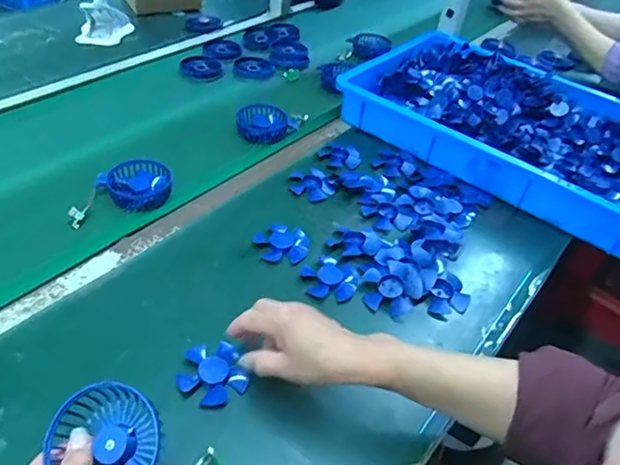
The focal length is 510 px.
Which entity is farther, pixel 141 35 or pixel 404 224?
pixel 141 35

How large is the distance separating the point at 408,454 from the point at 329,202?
1.195 feet

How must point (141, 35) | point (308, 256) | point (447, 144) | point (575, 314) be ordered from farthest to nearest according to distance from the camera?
point (575, 314) > point (141, 35) > point (447, 144) > point (308, 256)

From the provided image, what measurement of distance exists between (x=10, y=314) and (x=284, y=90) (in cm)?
68.0

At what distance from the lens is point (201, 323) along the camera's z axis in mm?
567

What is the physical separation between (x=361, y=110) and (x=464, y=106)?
0.660 feet

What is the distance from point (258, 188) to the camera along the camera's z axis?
0.739 m

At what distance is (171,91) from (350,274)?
586 mm

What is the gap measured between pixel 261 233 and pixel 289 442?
27.3 centimetres

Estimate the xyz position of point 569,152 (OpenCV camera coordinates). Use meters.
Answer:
(0.450, -0.139, 0.912)

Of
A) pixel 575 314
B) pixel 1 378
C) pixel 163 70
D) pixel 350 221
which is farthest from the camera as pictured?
pixel 575 314

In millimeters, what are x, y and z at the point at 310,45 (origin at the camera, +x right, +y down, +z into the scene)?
(-1, -425, 1151)

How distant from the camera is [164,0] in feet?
4.139

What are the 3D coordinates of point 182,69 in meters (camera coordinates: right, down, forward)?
(-0.259, -0.331, 1.016)

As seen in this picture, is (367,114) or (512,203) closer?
(512,203)

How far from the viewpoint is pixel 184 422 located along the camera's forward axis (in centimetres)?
47.2

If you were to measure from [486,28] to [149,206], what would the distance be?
97.9cm

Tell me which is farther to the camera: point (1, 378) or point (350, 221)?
point (350, 221)

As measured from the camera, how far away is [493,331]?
616mm

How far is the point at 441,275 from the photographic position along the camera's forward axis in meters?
0.659

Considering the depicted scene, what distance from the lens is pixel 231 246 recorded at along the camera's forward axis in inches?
25.76

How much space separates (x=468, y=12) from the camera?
1.244m

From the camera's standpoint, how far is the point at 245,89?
1.031 meters
